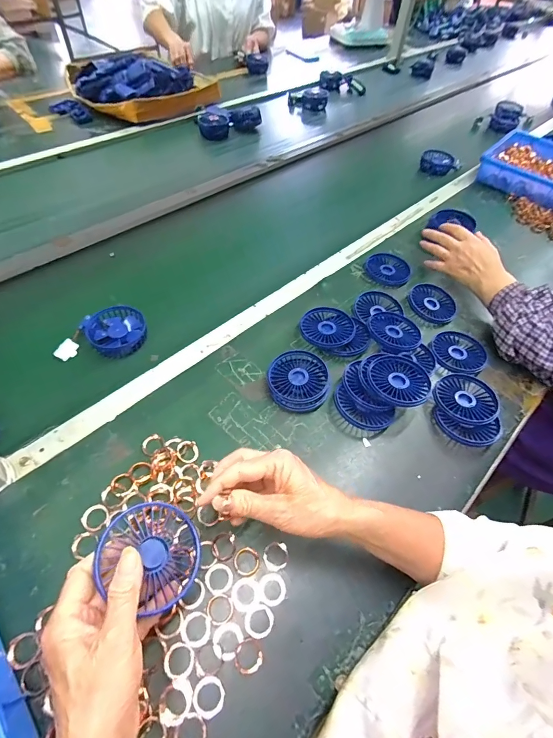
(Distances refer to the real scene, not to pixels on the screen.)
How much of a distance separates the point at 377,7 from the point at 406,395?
6.859 feet

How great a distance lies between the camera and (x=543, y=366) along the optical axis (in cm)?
54.0

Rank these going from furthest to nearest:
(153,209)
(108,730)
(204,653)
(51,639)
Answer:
1. (153,209)
2. (204,653)
3. (51,639)
4. (108,730)

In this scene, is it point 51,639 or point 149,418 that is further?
point 149,418

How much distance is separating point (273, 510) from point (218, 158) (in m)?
1.156

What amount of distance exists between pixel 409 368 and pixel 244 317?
0.909ft

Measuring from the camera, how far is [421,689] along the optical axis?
0.254m

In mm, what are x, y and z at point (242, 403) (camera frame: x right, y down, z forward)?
(-48, 48, 518)

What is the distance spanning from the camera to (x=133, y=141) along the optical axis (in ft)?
3.405

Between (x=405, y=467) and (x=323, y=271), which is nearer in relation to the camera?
(x=405, y=467)

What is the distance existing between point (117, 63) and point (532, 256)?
1.267 metres

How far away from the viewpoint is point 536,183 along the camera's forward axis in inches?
34.43

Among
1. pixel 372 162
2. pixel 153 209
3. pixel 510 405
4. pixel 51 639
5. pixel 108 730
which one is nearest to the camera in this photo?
pixel 108 730

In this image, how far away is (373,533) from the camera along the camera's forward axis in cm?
33.1

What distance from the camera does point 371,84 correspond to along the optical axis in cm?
157.1

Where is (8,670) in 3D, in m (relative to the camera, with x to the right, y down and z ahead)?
(-0.242, 0.272, 0.331)

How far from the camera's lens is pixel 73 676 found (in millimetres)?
239

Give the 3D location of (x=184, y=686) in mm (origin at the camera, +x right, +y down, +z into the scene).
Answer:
(-85, 293, 338)

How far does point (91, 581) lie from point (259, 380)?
1.034ft

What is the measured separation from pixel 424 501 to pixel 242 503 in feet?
0.841

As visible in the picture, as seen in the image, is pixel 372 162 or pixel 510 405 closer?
pixel 510 405

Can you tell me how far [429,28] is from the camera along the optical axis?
80.62 inches

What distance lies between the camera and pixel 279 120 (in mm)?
1210
